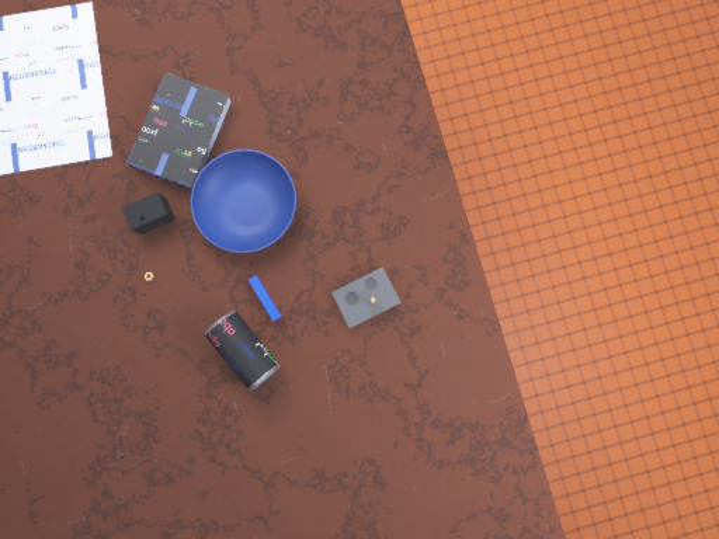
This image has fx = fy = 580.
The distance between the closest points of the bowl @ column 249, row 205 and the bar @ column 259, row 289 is 0.04 m.
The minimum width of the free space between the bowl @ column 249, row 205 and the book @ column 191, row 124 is 0.01 m.
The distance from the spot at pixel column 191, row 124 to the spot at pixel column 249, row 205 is 0.17 m.
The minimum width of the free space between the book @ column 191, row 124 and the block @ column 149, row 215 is 0.03 m.
